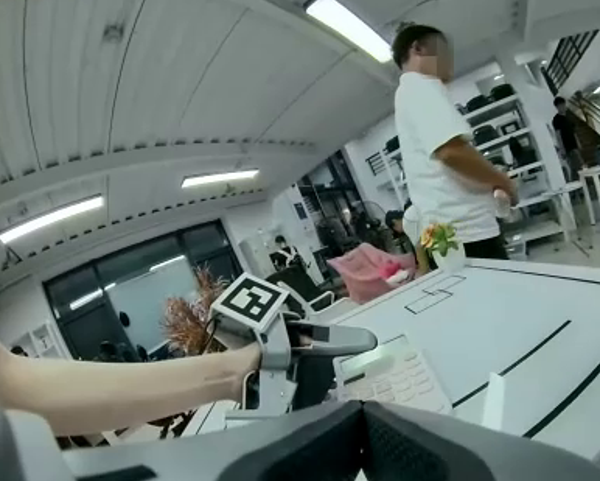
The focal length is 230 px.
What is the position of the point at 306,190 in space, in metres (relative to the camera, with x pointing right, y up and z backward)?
(0.142, 1.141, -5.520)

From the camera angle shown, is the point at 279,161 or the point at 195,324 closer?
the point at 195,324

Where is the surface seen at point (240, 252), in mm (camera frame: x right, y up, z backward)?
(-1235, -237, -4987)

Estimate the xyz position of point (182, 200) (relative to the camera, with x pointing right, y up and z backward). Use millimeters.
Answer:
(-2149, 771, -4379)

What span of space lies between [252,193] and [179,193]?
165.1 cm

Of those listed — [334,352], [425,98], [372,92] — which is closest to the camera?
[334,352]

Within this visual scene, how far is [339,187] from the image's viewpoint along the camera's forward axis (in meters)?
5.68

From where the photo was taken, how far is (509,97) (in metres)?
1.94

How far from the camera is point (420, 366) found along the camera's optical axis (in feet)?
0.78

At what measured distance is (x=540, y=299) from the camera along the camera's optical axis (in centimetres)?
21.9

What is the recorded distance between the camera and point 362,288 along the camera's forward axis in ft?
6.75

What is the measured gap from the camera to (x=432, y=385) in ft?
0.65

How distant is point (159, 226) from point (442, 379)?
16.609 feet

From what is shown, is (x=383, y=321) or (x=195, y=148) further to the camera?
(x=195, y=148)

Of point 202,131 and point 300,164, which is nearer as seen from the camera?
point 202,131

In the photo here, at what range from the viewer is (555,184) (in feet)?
6.05

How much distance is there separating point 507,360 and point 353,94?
3.78m

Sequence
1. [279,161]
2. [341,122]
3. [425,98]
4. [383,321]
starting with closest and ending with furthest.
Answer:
[383,321], [425,98], [341,122], [279,161]

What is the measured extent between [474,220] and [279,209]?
4.96m

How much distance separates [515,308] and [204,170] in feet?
13.67

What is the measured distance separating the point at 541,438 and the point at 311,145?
4.71 m

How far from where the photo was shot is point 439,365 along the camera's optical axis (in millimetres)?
230

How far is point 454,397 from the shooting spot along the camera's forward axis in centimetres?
16.5
